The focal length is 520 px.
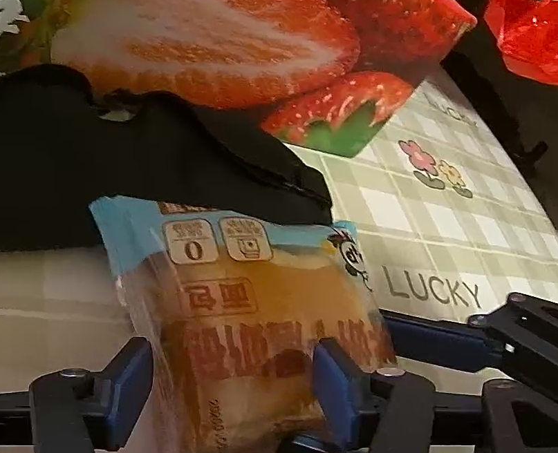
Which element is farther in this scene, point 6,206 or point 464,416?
point 6,206

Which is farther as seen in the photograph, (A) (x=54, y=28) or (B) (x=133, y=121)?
(B) (x=133, y=121)

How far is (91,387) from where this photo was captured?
0.100 m

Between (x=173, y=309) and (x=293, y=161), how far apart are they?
14.6cm

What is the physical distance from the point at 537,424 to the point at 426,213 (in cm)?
28.9

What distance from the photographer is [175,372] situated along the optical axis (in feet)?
0.493

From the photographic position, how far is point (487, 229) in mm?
405

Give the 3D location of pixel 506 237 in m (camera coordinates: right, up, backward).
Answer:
(0.199, -0.010, -0.420)

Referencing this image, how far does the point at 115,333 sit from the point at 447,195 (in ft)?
0.990

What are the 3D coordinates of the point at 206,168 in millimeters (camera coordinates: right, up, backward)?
(-34, 27, -242)

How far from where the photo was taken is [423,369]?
25.3cm

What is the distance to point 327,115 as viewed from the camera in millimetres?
303

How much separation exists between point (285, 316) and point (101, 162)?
3.95 inches

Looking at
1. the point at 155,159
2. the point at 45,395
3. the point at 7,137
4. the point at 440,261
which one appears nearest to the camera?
the point at 45,395

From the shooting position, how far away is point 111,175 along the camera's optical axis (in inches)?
7.97

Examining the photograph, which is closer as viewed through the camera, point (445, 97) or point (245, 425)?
point (245, 425)

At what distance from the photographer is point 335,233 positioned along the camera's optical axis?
210 millimetres

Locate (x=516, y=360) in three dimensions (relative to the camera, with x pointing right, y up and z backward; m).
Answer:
(0.093, -0.051, -0.181)

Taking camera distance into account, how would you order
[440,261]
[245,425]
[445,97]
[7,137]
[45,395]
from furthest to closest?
[445,97] → [440,261] → [7,137] → [245,425] → [45,395]

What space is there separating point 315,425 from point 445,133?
0.394 m

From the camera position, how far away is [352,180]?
333mm

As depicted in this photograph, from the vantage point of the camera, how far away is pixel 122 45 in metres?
0.216

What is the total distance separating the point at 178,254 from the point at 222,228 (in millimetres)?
20
